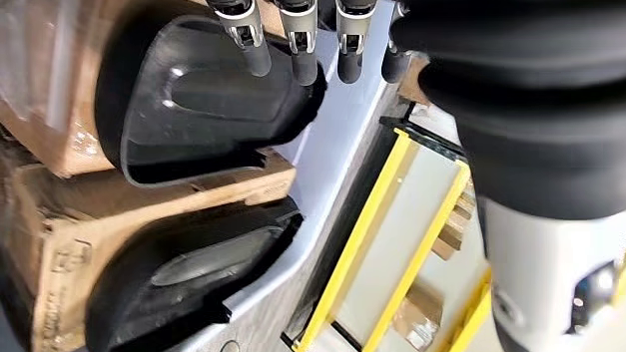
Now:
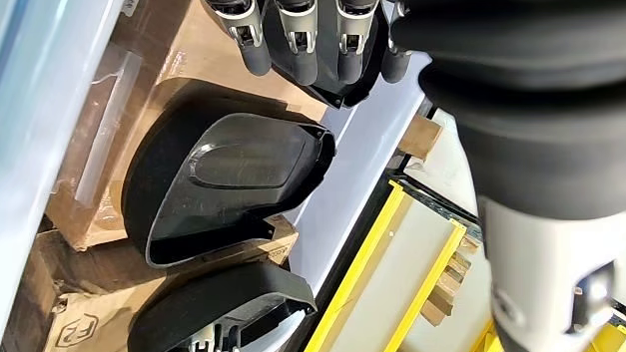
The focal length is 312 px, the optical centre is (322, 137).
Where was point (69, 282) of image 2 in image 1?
[52, 209]
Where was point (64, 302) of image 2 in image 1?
[49, 227]
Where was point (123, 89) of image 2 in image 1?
[71, 1]
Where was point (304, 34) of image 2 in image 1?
on the gripper
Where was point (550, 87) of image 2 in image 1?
on the gripper
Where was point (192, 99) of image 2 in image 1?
[147, 9]
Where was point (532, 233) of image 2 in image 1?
on the gripper
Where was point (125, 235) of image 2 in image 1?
[108, 164]
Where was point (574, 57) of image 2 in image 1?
on the gripper
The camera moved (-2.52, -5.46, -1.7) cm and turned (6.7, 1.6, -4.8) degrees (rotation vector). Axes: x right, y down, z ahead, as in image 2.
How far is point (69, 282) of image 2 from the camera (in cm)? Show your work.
In image 1: (52, 209)
Lens distortion: small
Without the rotation = (52, 209) rotated by (-6.7, -1.6, 4.8) degrees = (21, 226)
Parallax in y = 226 − 282 = -56 px
Pixels from centre = 226 − 137 = 89 px
Depth = (focal length × move down − pixels from centre × move ahead) / parallax = (312 × (-5.46) − 89 × (-1.7)) / (-56) = (-1703.52 − (-151.3)) / (-56) = -1552.22 / (-56) = 27.7 cm
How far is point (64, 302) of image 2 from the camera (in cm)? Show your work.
In image 1: (49, 227)
Lens distortion: small
Without the rotation = (49, 227) rotated by (-6.7, -1.6, 4.8) degrees = (14, 245)
Parallax in y = 245 − 302 = -57 px
Pixels from centre = 245 − 137 = 108 px
Depth = (focal length × move down − pixels from centre × move ahead) / parallax = (312 × (-5.46) − 108 × (-1.7)) / (-57) = (-1703.52 − (-183.6)) / (-57) = -1519.92 / (-57) = 26.7 cm
